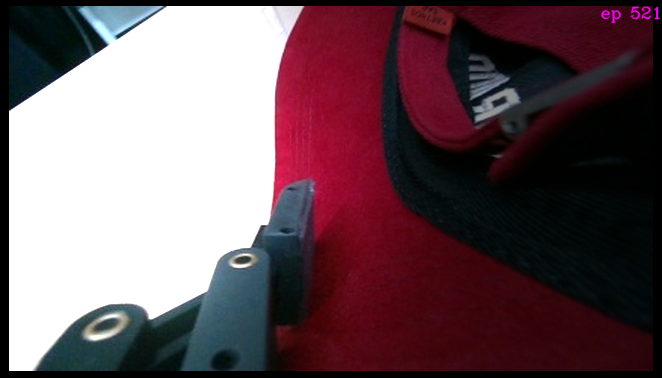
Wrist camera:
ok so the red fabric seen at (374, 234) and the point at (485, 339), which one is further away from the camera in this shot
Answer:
The red fabric seen at (374, 234) is the farther one.
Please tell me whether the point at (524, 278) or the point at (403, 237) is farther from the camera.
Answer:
The point at (403, 237) is farther.
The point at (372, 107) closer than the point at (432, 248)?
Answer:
nope
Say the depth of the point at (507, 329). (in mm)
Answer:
About 74mm.
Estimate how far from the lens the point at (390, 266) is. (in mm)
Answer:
Looks like 94mm.
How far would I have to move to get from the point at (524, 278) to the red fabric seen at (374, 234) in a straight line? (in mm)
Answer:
Close to 45mm.
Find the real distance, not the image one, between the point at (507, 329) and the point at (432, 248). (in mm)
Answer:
27mm
